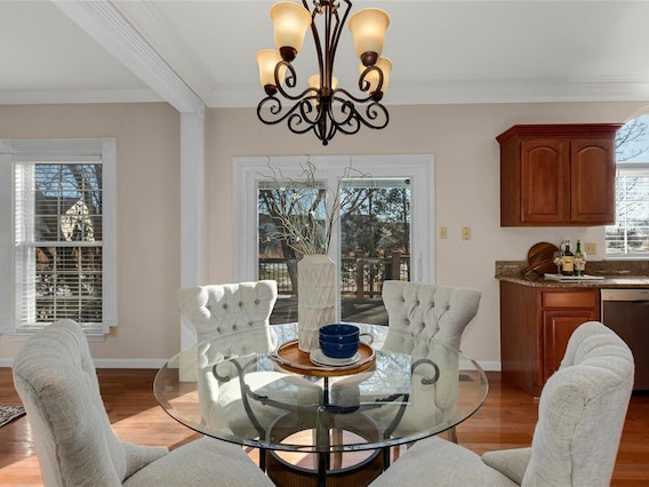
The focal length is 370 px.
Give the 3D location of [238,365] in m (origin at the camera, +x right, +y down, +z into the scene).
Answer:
(-0.36, 0.51, 1.56)

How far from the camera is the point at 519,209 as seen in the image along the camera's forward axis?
3091 mm

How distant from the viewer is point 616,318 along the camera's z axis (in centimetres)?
279

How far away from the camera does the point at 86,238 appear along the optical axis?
141 inches

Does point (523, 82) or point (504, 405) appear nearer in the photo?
point (504, 405)

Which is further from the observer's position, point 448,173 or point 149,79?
point 448,173

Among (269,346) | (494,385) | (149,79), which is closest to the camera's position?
(269,346)

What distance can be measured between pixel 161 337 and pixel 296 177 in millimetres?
1960

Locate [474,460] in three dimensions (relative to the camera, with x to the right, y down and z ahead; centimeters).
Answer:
(49, 70, 121)

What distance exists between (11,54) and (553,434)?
3985 mm

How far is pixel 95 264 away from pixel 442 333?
326 centimetres

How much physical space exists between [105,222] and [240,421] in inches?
122

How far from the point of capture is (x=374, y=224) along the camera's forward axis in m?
3.51

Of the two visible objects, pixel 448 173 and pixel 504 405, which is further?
pixel 448 173

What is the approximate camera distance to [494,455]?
120 cm

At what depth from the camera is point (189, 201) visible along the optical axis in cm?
328

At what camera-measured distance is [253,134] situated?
138 inches

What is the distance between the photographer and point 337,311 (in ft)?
11.6

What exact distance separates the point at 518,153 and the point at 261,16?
223 cm

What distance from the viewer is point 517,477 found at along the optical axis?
1113mm

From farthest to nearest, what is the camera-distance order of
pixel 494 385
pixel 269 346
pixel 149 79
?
pixel 494 385 > pixel 149 79 > pixel 269 346

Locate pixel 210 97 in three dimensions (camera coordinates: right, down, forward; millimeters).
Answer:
(-1040, -1333, 3436)

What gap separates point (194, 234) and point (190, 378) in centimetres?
197
